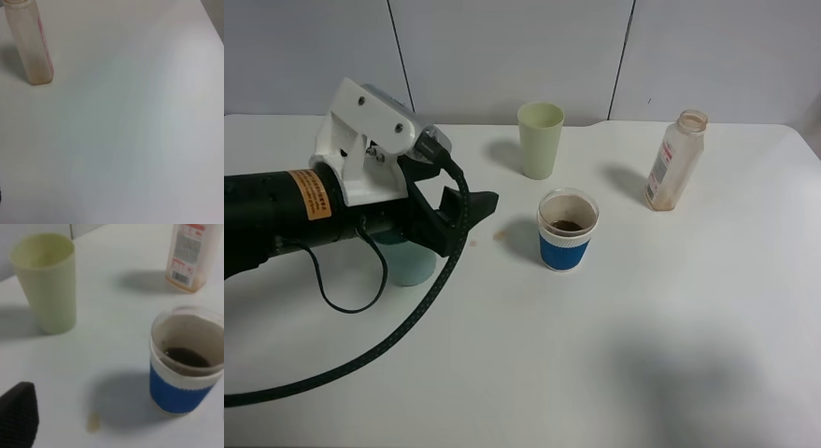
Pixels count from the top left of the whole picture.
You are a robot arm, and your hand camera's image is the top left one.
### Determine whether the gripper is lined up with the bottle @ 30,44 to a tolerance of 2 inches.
No

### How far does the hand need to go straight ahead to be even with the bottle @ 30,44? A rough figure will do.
Approx. 30 centimetres

